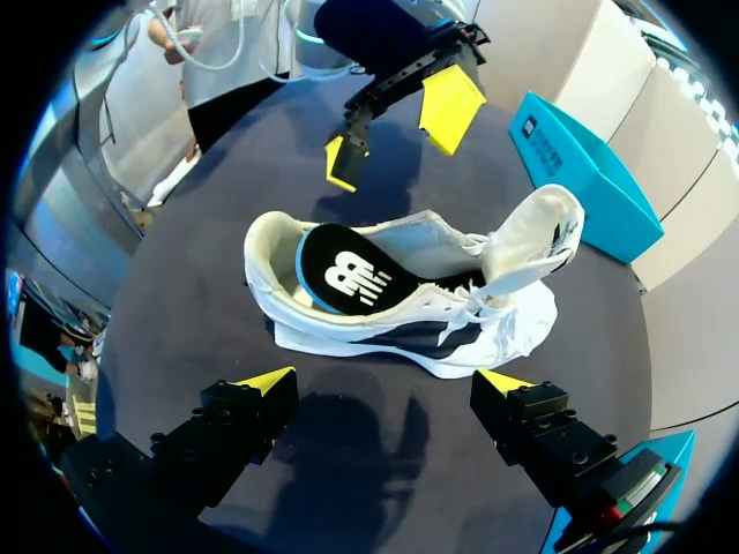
[request] camera to the point at (338, 245) distance pls
[reply] From the viewpoint of this photo, the point at (338, 245) is 15.4 centimeters away.
[request] Work out whether the shoe near (450, 335) or the collar near (265, 248) is the more distant one.
[reply] Out of the shoe near (450, 335) and the collar near (265, 248), the one further from the camera is the shoe.
[request] The point at (334, 462) is how far from the shoe near (450, 335)?
[reply] The shoe near (450, 335) and the point at (334, 462) sit about 15.1 centimeters from each other.
[request] Which one is farther, camera-wise: the point at (449, 447) or the point at (247, 252)?
[reply] As for the point at (449, 447) and the point at (247, 252), the farther away is the point at (449, 447).
[request] How far away from the viewer does the point at (570, 296) sit?
[reply] Seen from the camera, the point at (570, 296) lies at a depth of 28.5 centimeters.
[request] i need the depth for the point at (363, 134)
[reply] The scene depth at the point at (363, 134) is 15.2 centimeters.
[request] What's the range from the camera to the point at (576, 267)?
[reply] The camera is separated from the point at (576, 267) by 31.3 centimeters.
